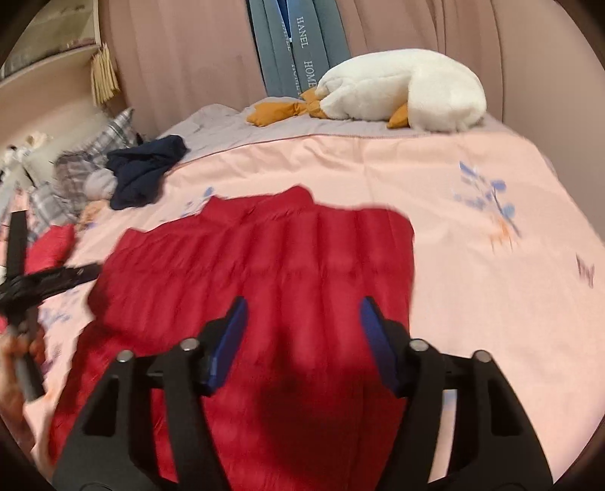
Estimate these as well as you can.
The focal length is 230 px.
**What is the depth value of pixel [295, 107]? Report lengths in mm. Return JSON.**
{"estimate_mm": 760}

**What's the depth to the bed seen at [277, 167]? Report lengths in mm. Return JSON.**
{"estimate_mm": 500}

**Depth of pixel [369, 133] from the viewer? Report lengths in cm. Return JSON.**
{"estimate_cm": 47.0}

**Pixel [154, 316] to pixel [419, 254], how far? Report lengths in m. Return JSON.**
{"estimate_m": 0.306}

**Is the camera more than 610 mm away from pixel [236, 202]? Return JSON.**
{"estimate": false}

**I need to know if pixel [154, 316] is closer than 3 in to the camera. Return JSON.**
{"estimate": false}

